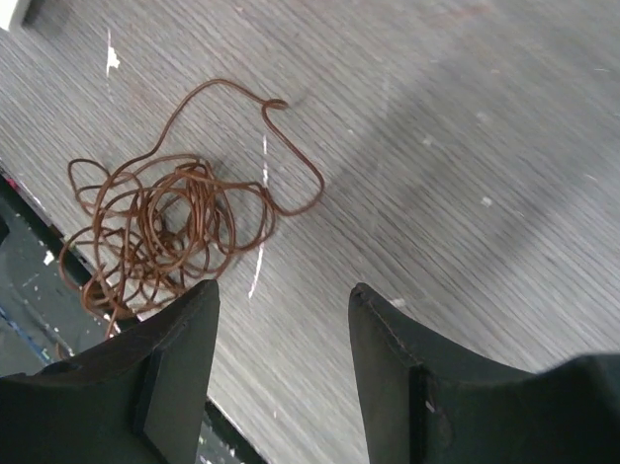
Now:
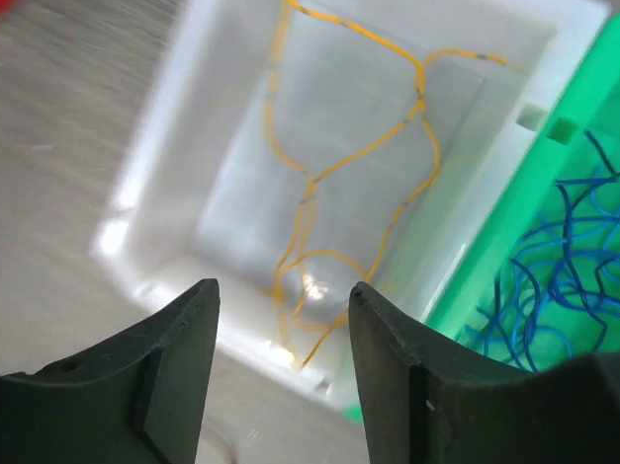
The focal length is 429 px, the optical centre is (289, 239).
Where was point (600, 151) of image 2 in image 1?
out of view
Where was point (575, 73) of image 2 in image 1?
out of view
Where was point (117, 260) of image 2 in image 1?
out of view
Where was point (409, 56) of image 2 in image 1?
out of view
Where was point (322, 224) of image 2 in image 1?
out of view
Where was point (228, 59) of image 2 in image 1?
out of view
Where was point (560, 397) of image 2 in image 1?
on the gripper
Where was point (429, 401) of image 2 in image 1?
on the gripper
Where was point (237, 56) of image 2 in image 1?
out of view
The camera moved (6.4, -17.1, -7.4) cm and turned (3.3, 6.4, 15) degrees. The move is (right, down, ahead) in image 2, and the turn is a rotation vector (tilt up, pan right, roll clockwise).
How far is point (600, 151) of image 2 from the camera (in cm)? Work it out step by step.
In image 1: out of view, so can't triangulate
Estimated depth ≈ 18.7 cm
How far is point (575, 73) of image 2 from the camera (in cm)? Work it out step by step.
In image 1: out of view, so can't triangulate
Estimated depth ≈ 12.8 cm
